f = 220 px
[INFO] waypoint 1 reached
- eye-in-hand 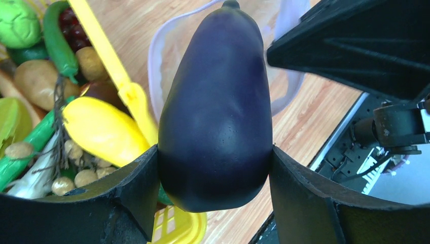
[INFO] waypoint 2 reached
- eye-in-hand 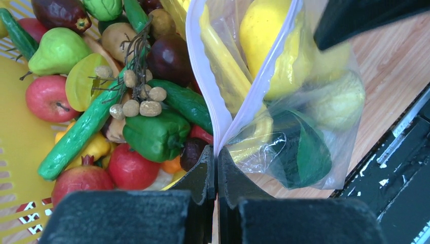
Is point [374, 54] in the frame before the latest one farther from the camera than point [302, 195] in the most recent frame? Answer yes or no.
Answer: No.
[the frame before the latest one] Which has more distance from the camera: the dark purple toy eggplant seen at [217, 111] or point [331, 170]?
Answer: Point [331, 170].
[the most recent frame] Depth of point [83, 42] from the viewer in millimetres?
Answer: 349 mm.
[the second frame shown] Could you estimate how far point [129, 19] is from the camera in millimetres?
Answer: 362 mm.
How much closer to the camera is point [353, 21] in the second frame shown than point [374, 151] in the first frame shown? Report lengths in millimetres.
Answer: 318 mm.
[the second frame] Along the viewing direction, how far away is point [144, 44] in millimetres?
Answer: 333 mm.
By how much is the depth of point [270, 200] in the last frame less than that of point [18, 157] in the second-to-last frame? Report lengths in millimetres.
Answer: 214 mm.
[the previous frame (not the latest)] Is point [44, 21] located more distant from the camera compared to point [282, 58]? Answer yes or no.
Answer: Yes.
